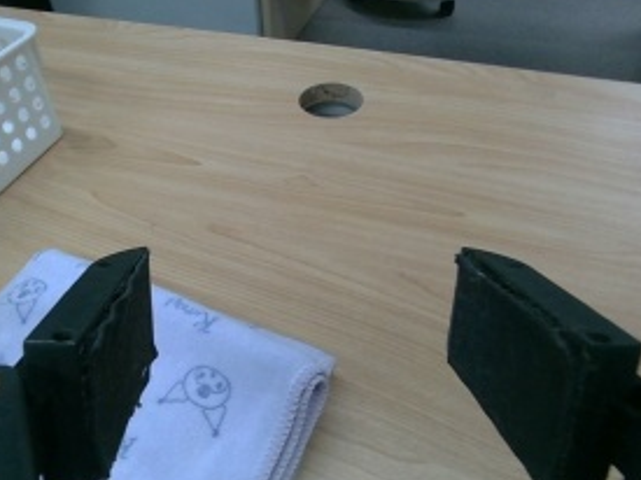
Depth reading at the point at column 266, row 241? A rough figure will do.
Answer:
30 centimetres
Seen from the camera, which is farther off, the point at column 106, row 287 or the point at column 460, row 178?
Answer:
the point at column 460, row 178
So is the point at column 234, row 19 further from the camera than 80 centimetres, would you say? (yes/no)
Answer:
yes
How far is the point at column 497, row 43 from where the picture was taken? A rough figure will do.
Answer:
164 centimetres
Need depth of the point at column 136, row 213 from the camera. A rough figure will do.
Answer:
31 centimetres
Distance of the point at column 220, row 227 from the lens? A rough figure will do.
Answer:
31 centimetres
